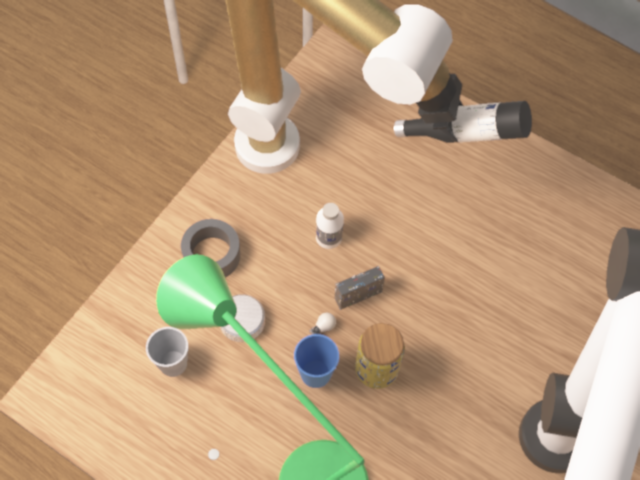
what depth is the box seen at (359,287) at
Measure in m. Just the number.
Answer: 1.71
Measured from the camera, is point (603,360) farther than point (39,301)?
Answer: no
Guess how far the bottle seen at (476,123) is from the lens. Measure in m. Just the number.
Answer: 1.52
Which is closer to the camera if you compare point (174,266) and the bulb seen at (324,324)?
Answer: point (174,266)
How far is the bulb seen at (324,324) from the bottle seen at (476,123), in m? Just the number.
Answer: 0.47
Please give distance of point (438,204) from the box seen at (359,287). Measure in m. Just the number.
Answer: 0.28
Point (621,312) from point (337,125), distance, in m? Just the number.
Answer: 0.91
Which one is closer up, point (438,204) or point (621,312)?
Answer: point (621,312)
